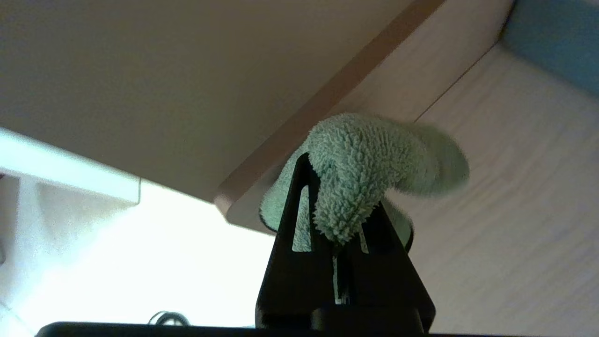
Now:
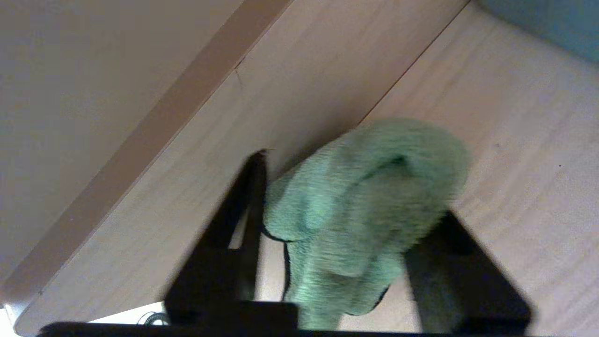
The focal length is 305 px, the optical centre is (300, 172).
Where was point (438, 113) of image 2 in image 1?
[473, 119]
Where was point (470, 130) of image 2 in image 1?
[497, 132]
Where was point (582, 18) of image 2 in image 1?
[576, 59]
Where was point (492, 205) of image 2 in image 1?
[513, 184]
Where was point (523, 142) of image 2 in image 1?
[535, 141]
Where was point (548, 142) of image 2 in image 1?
[553, 142]
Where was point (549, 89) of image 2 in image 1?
[554, 106]
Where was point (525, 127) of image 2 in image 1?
[537, 131]
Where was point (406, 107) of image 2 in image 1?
[449, 114]
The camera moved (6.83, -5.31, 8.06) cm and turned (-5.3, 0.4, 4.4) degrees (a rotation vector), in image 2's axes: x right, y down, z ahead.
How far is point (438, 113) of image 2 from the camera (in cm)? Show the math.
Match in image 1: (473, 119)
Lens distortion: small
Without the rotation = (473, 119) rotated by (5.3, -0.4, -4.4) degrees = (468, 76)
Shift in y = 76 - 113 = -37 px
Pixels from centre = 76 - 172 = -96 px
Depth = (focal length * move down - pixels from centre * move ahead) / shift = (305 * (-5.31) - (-96) * 8.06) / (-37) = (-1619.55 - (-773.76)) / (-37) = -845.79 / (-37) = 22.9 cm
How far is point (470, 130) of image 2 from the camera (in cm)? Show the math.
Match in image 1: (497, 132)
Lens distortion: small
Without the rotation = (497, 132) rotated by (5.3, -0.4, -4.4) degrees = (493, 88)
Shift in y = 88 - 130 = -42 px
Pixels from centre = 88 - 172 = -84 px
Depth = (focal length * move down - pixels from centre * move ahead) / shift = (305 * (-5.31) - (-84) * 8.06) / (-42) = (-1619.55 - (-677.04)) / (-42) = -942.51 / (-42) = 22.4 cm
